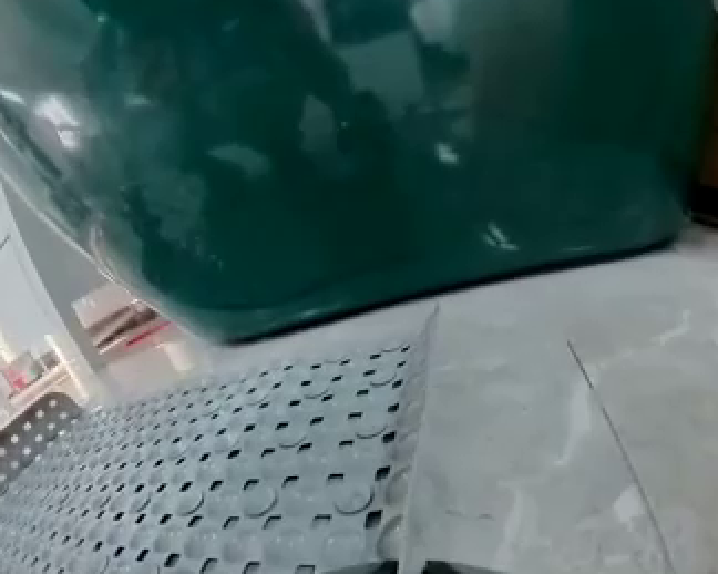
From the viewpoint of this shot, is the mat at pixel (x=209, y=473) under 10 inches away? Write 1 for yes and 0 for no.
1
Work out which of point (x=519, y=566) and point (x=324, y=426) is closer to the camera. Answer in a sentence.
Between point (x=519, y=566) and point (x=324, y=426), the one closer to the camera is point (x=519, y=566).
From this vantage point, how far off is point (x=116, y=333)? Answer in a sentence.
The distance between the camera and point (x=116, y=333) comes out to 53.6 inches.
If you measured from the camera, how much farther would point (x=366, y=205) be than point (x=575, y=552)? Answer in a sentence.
Subtracting the depth of point (x=575, y=552) from that of point (x=366, y=205) gives 10.9 inches.
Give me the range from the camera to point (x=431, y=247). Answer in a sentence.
The distance from the camera to point (x=431, y=247) is 14.6 inches.
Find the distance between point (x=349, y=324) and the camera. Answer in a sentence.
In camera coordinates, point (x=349, y=324) has a depth of 15.7 inches.
